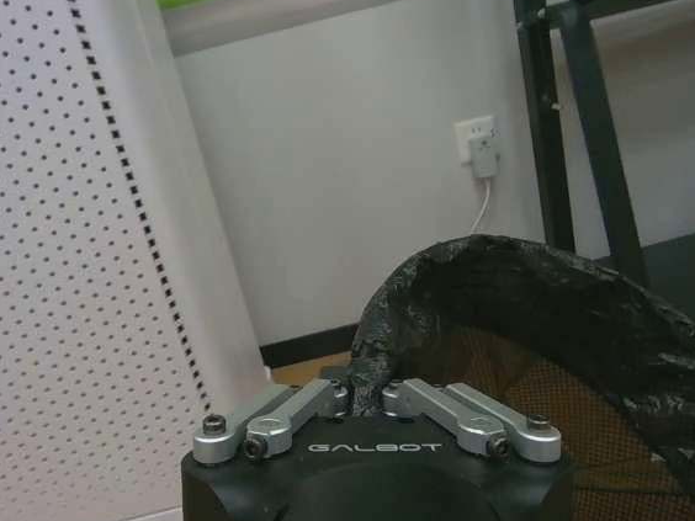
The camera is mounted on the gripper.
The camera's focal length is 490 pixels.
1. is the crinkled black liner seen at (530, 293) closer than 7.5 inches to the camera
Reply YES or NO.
NO
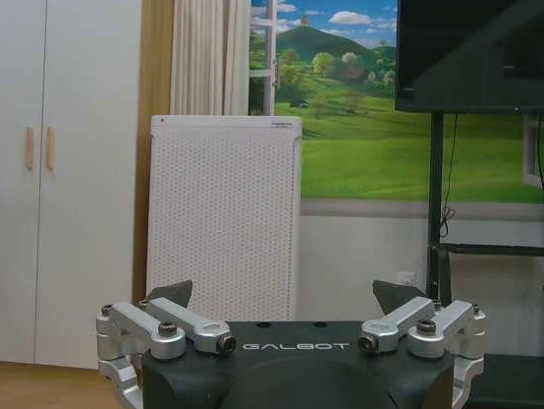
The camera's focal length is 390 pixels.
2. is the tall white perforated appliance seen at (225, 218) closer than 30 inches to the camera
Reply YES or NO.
NO
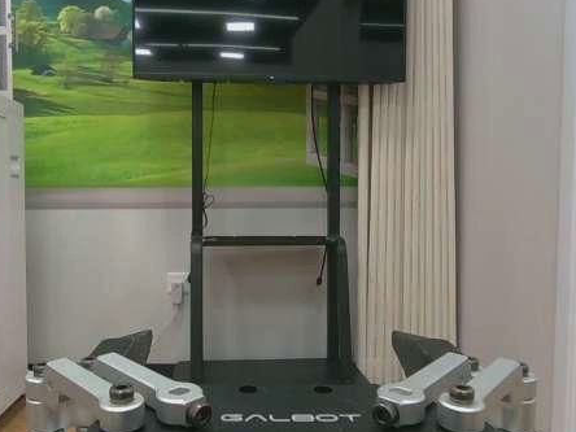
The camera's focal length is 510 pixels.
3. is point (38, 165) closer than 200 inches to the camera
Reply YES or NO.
YES
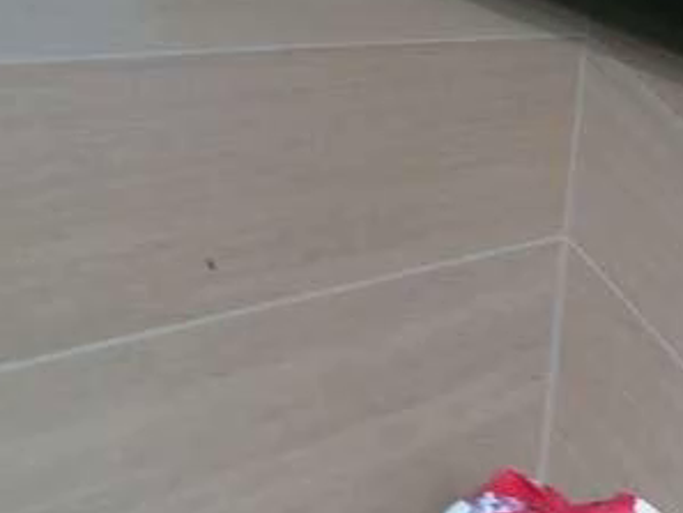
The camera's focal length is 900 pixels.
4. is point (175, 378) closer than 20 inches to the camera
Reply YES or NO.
YES
